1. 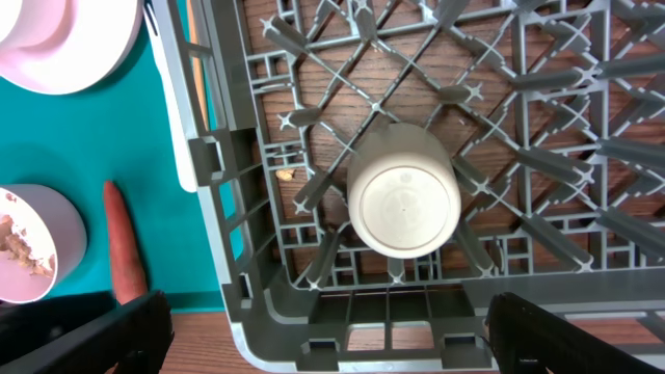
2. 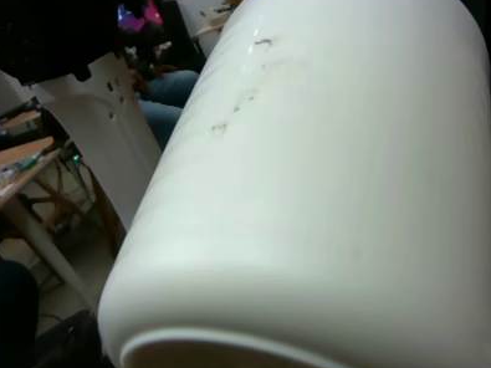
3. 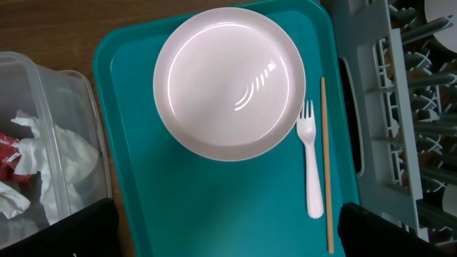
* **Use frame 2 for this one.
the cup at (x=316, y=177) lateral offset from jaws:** 0.9 cm right
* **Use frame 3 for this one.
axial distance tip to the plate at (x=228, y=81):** 22.3 cm
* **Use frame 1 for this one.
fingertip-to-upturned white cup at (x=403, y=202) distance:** 8.7 cm
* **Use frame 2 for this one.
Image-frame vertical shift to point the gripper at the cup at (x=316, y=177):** up
